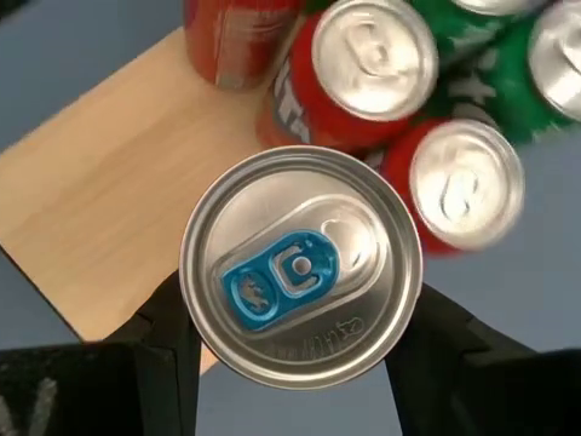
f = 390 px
**Question:** What's the range from the camera to the point at x=258, y=26? Use a full sentence.
**Answer:** The point at x=258, y=26 lies at roughly 18.4 centimeters from the camera.

**Question:** What's the as-the-crow-flies distance from the shelf at x=108, y=182 to the point at x=501, y=259? Use a full sentence.
**Answer:** A straight line from the shelf at x=108, y=182 to the point at x=501, y=259 would be 34.6 centimeters long.

**Question:** Distance of the point at x=30, y=242 from the lens? Use a full sentence.
**Answer:** From where the picture was taken, the point at x=30, y=242 is about 23.8 centimeters away.

**Question:** Which lies at a shorter distance from the camera: the standing cans at x=374, y=55 or the can at x=303, y=269? Use a full sentence.
**Answer:** Weighing the standing cans at x=374, y=55 against the can at x=303, y=269 for camera distance, the nearer is the can.

**Question:** What's the depth to the shelf at x=108, y=182? Use a full sentence.
**Answer:** From the lens, the shelf at x=108, y=182 is about 25.1 centimeters away.

**Question:** hey which is further back, the point at x=6, y=224 or the point at x=519, y=348
Use a full sentence.
**Answer:** Of the pair the point at x=6, y=224 and the point at x=519, y=348, the one farther out is the point at x=6, y=224.

